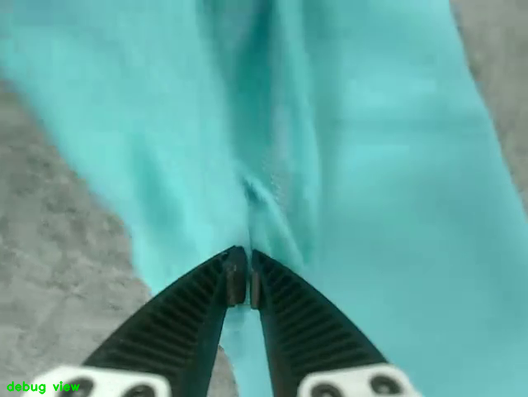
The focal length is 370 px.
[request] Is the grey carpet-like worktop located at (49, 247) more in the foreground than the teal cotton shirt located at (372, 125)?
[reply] No
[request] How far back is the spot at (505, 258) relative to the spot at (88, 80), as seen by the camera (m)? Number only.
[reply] 0.029
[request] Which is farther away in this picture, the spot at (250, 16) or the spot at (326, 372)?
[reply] spot at (250, 16)
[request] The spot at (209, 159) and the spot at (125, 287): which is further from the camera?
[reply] spot at (125, 287)
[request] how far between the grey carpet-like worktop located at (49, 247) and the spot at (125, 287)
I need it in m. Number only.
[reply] 0.033
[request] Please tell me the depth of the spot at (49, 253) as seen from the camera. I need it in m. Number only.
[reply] 0.150
